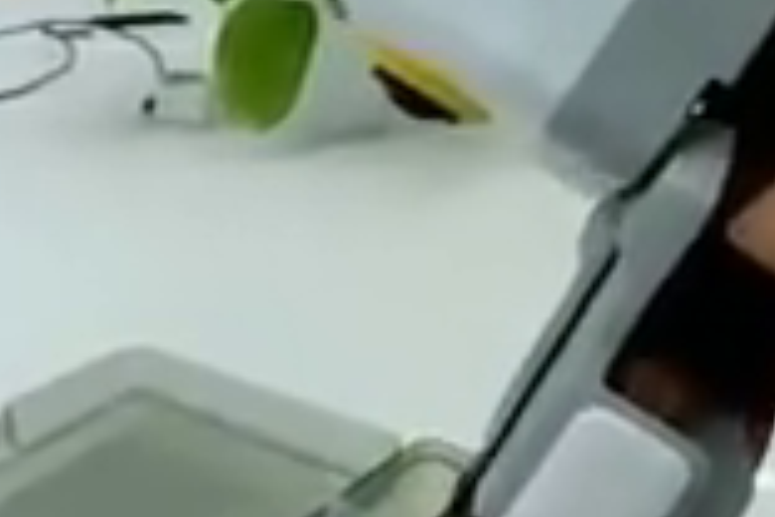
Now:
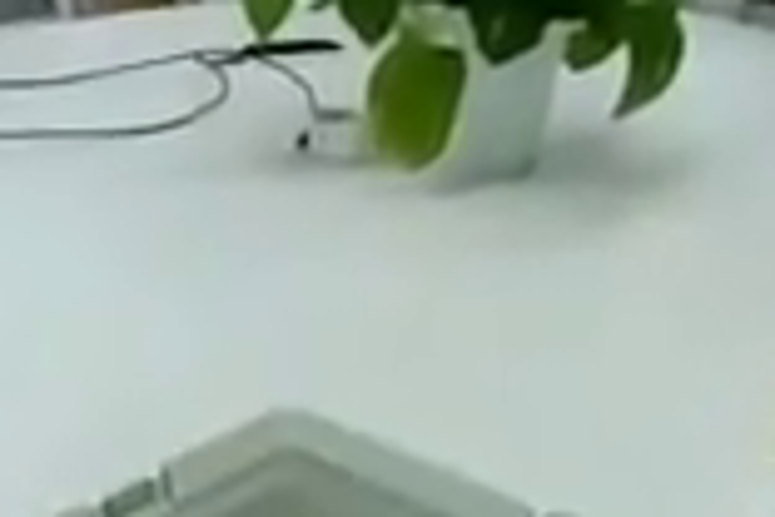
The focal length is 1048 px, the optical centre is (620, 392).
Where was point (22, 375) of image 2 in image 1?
out of view
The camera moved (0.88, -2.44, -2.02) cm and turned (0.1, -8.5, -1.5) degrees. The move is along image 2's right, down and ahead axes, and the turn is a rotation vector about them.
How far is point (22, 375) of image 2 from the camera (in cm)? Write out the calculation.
Match in image 1: out of view, so can't triangulate
Depth by eye ≈ 41.2 cm
